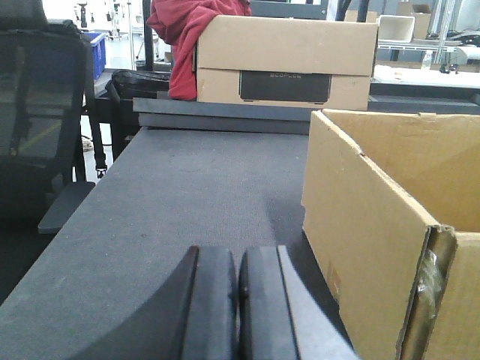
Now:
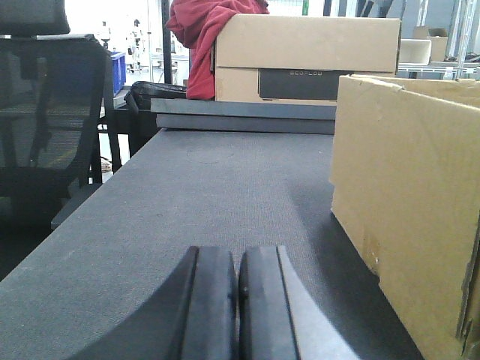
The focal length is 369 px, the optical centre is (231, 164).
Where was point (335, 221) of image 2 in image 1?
[306, 241]
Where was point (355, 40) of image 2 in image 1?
[335, 44]
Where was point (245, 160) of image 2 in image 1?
[225, 167]
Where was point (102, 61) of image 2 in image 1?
[83, 55]
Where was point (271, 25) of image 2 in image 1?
[252, 27]
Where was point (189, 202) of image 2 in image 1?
[171, 218]
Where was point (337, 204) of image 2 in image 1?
[307, 226]
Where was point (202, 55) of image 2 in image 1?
[184, 56]
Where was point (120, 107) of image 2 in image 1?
[101, 96]
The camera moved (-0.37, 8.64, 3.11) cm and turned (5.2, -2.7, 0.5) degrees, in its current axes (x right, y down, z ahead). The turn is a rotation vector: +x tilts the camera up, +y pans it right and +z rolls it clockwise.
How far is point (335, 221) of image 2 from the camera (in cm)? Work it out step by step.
Same point in image 1: (306, 241)
Lens distortion: small
With the camera's turn undone = (306, 241) rotated by (-5.2, 2.7, -0.5) degrees = (327, 277)
Disparity in y = 277 - 221 = 56 px
Pixels from centre = 277 - 164 = 113 px
Depth = (focal length · move down - pixels from centre · move ahead) / disparity = (369 · 8.64 - 113 · 3.11) / 56 = (3188.16 - 351.43) / 56 = 2836.73 / 56 = 50.7 cm
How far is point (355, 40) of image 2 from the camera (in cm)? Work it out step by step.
Same point in image 1: (335, 44)
Lens distortion: small
With the camera's turn undone = (335, 44) rotated by (-5.2, 2.7, -0.5) degrees = (350, 78)
Disparity in y = 78 - 40 = 38 px
Pixels from centre = 78 - 164 = -86 px
Depth = (focal length · move down - pixels from centre · move ahead) / disparity = (369 · 8.64 - (-86) · 3.11) / 38 = (3188.16 - (-267.46)) / 38 = 3455.62 / 38 = 90.9 cm
